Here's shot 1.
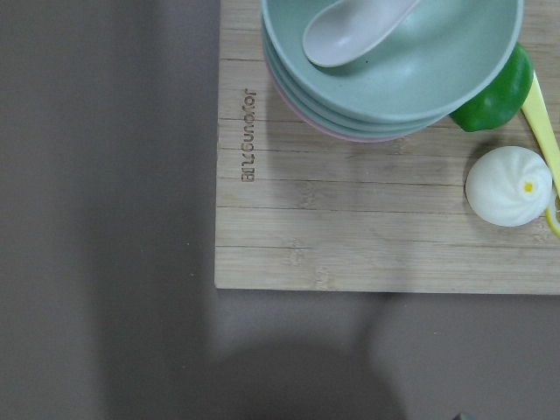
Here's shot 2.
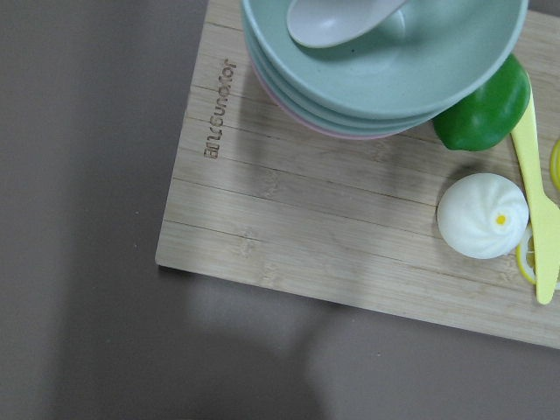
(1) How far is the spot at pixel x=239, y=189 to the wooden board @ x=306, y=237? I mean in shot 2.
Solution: around 6.1 centimeters
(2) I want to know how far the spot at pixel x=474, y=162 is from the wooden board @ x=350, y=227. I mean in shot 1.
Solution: around 11.1 centimeters
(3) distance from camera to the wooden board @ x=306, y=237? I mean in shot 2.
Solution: around 29.8 centimeters
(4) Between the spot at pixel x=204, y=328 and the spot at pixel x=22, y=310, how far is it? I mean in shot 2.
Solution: around 14.0 centimeters
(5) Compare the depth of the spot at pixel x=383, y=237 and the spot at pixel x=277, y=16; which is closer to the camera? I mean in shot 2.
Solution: the spot at pixel x=277, y=16
